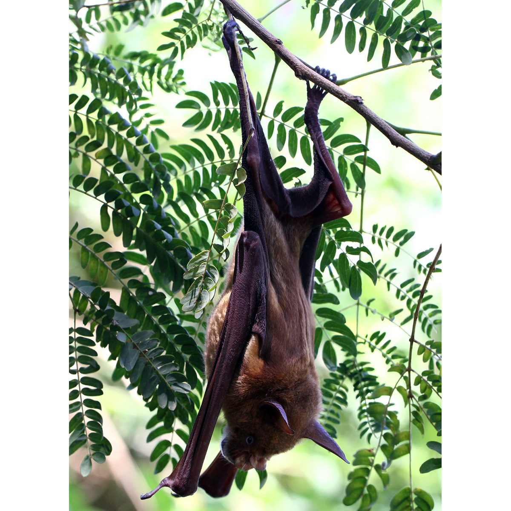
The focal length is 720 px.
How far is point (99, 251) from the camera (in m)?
0.244
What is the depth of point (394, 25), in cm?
23.7
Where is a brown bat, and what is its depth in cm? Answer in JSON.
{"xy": [266, 314], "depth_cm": 23.7}
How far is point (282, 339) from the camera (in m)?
0.241
